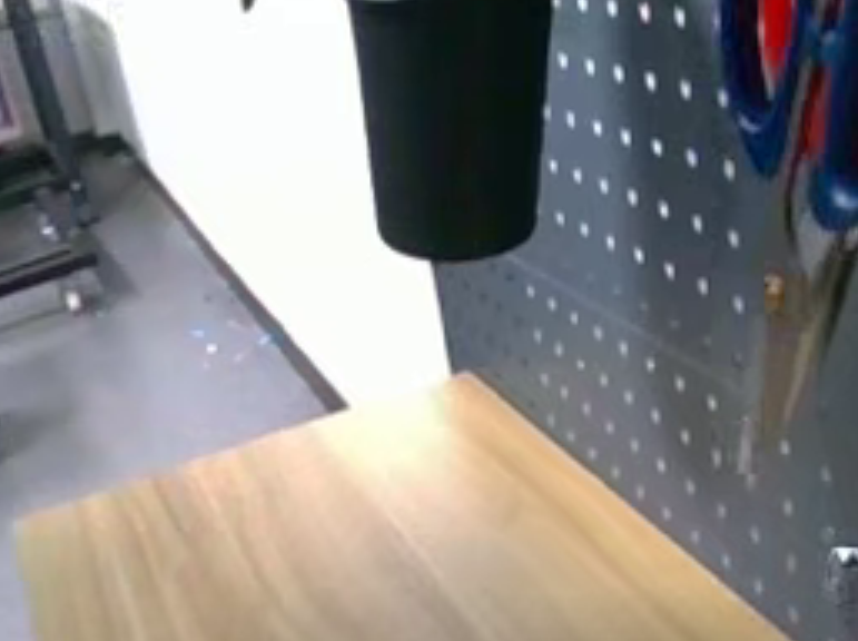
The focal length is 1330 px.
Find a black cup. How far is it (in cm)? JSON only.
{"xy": [452, 8], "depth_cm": 41.7}
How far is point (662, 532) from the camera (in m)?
0.590
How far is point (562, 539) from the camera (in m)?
0.600
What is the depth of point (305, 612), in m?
0.594
